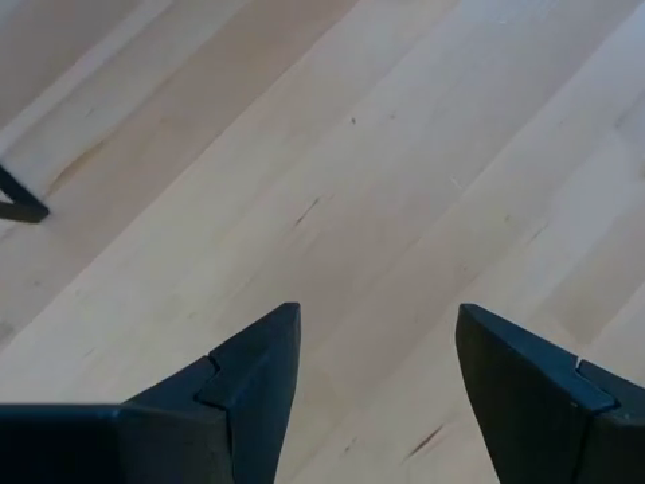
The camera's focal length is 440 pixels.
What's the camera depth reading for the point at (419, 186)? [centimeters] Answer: ~29.0 centimeters
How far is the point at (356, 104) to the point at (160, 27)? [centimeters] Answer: ~13.4 centimeters
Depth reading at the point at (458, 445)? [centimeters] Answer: ~28.9 centimeters
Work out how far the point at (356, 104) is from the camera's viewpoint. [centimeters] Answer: ~28.8 centimeters
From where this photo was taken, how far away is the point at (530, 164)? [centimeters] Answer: ~29.7 centimeters
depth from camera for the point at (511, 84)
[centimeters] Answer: ~29.7 centimeters
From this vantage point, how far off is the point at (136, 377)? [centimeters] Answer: ~27.4 centimeters
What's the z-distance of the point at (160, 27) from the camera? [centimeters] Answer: ~27.9 centimeters
